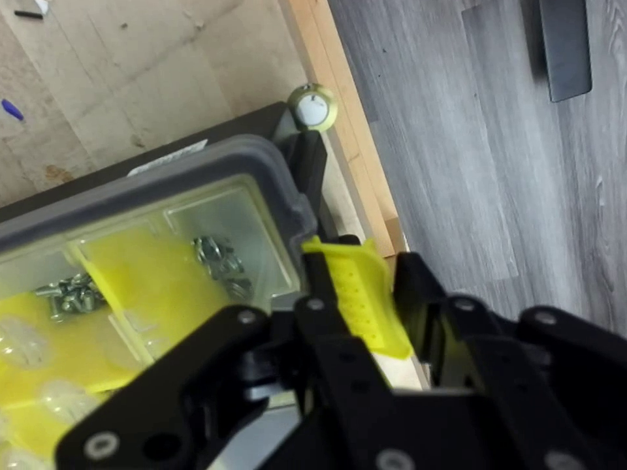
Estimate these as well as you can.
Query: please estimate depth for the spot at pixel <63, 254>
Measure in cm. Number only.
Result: 18.3
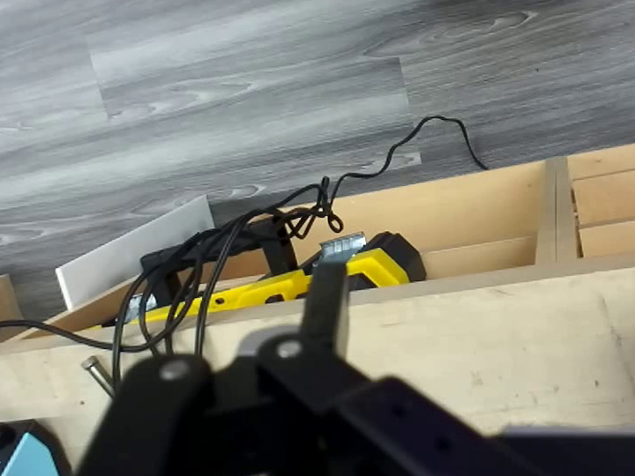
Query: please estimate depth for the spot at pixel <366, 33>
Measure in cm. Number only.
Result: 132.7
